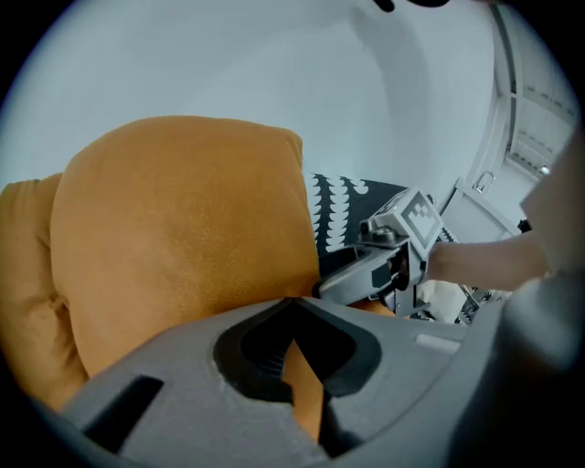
Q: Is the camera more than 0.2 m away from the spot at (335,191)? (Y/N)
A: Y
Q: What distance is the spot at (402,311) from the camera at?
A: 0.128 m
Q: Is the spot at (384,181) nearer the camera than the spot at (372,206) is? (Y/N)
A: N
Q: Tell me how far into the scene the spot at (348,210) sits, measured from the camera.
A: 0.280 m
Q: the depth at the spot at (328,171)?
A: 0.285 m
Q: Give the depth of the spot at (312,171) relative to the camera.
A: 0.274 m
